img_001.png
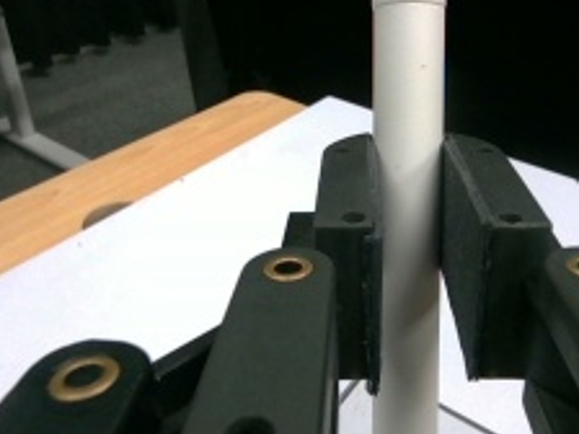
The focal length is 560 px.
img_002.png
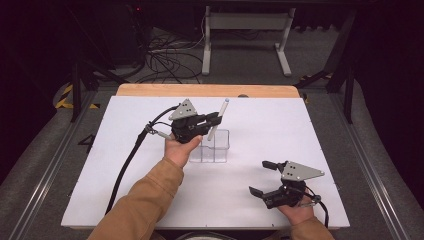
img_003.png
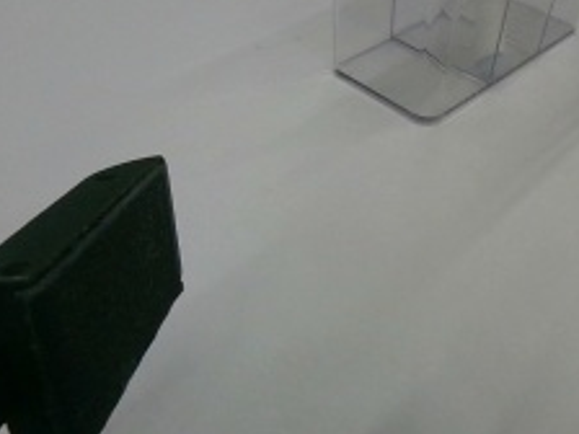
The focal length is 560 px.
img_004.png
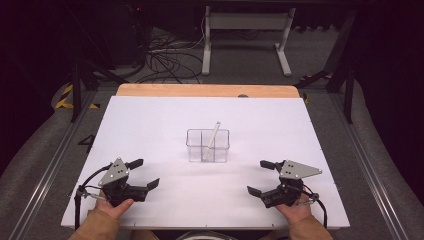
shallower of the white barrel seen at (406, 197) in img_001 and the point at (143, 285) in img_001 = The white barrel seen at (406, 197) in img_001
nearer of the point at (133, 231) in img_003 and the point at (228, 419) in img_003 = The point at (133, 231) in img_003
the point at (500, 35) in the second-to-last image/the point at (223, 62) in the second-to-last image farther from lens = The point at (223, 62) in the second-to-last image
